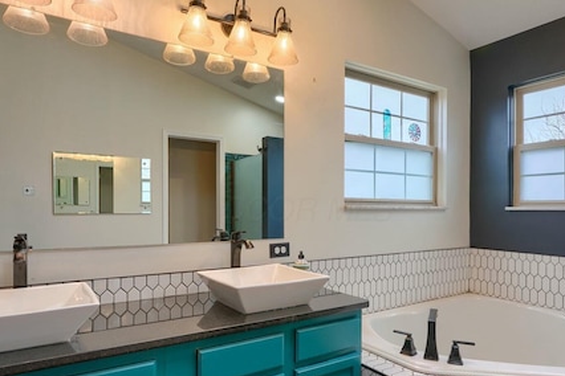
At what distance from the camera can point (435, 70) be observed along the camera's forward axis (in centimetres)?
308

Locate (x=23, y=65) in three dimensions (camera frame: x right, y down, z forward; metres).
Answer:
(-1.06, -0.50, 1.75)

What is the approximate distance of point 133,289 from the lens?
1.90 metres

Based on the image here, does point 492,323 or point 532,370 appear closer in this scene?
point 532,370

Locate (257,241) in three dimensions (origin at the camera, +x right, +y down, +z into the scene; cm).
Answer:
(-13, 31, 228)

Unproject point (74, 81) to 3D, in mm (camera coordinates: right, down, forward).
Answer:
(-908, -465, 1866)

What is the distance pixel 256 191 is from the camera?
227cm

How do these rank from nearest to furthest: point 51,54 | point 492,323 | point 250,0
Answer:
point 51,54
point 250,0
point 492,323

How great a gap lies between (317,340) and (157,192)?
1037 mm

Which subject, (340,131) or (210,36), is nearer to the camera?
(210,36)

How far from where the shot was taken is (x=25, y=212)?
67.5 inches

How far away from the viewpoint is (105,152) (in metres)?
1.91

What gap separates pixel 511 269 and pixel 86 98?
2.99 m

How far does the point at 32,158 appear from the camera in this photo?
175 centimetres

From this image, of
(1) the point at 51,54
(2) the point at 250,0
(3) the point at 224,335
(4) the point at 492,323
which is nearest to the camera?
(3) the point at 224,335

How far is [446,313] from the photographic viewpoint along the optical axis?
2847mm

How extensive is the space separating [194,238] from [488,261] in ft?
7.73

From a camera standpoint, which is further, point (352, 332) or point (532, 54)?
point (532, 54)

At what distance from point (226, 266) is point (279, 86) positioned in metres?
1.07

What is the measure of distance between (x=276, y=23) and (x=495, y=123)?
1.90m

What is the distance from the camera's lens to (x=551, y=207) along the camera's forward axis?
2741mm

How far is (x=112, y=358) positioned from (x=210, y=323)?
1.19 feet

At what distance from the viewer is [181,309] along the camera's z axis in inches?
69.7
